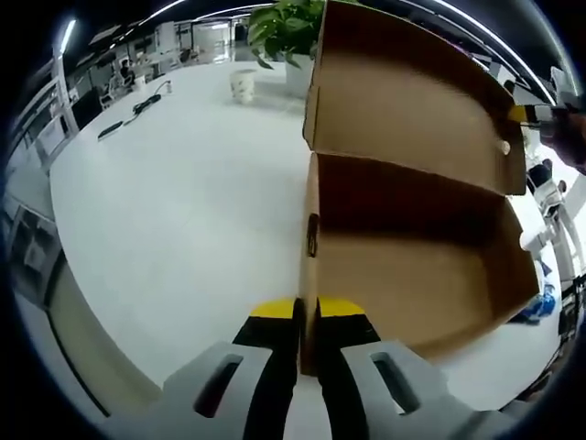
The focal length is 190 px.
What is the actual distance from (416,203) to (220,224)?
0.222 meters

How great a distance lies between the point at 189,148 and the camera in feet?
0.952

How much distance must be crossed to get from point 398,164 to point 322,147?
2.84 inches

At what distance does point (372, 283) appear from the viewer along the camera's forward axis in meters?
0.170

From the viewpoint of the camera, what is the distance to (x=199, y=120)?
1.169 ft

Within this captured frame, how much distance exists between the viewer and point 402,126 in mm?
153

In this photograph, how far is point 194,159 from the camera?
27.2cm

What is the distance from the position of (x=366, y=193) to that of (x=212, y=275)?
171mm

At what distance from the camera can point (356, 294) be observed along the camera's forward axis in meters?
0.164

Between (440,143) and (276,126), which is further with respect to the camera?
(276,126)

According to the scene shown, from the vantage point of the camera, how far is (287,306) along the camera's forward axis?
9.1 cm

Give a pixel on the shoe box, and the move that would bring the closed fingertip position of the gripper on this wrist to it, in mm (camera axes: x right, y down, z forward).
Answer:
(412, 274), offset (122, 16, 52)

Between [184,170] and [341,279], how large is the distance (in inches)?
10.46

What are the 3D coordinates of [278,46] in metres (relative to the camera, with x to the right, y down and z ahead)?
(-0.054, -0.399, 0.336)

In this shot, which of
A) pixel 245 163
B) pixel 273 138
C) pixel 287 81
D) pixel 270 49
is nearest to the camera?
pixel 245 163

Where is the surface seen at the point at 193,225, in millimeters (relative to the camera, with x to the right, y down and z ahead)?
(-125, 15, 201)

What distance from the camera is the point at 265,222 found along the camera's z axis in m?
0.214

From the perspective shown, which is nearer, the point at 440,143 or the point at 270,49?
the point at 440,143
